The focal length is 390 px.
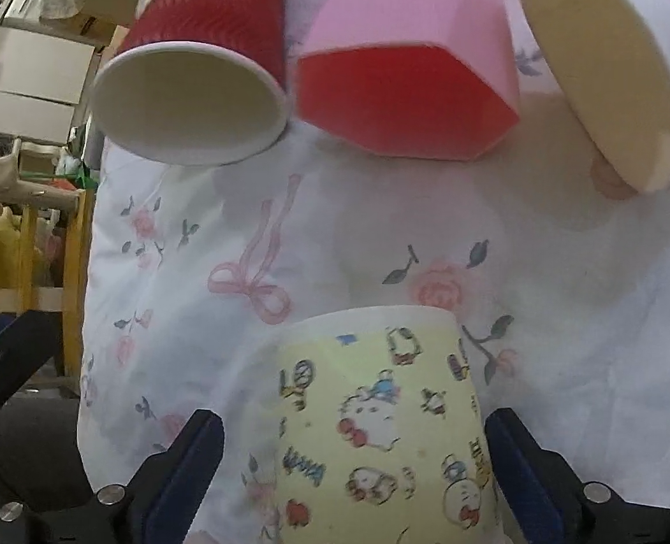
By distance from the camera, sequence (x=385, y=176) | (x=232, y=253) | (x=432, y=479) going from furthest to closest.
(x=232, y=253) → (x=385, y=176) → (x=432, y=479)

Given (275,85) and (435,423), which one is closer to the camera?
(435,423)

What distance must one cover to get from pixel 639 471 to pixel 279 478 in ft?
0.35

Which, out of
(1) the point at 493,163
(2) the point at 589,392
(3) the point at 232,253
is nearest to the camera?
(2) the point at 589,392

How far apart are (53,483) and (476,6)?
0.38 metres

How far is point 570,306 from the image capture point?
0.338 ft

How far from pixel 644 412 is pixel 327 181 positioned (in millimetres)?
142

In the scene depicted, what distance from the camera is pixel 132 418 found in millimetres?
203

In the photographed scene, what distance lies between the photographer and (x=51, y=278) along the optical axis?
1709mm

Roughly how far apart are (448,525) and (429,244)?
0.296 ft

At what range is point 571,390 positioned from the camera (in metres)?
0.10

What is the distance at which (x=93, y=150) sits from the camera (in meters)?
1.27

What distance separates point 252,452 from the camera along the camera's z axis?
16.4cm

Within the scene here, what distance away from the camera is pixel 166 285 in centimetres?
21.0

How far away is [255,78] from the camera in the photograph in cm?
13.2

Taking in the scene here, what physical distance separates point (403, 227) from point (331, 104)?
2.04 inches

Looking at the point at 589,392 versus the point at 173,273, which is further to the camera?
the point at 173,273

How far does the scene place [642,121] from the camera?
61mm

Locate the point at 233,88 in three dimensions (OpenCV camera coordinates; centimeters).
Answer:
(-4.1, -7.4, 14.1)

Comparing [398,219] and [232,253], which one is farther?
[232,253]

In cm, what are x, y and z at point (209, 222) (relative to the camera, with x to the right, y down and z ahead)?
(-6.5, -2.6, 19.6)

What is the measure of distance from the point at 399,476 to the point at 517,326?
0.06 metres

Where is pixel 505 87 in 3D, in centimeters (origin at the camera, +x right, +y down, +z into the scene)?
(4.3, -4.9, 8.7)
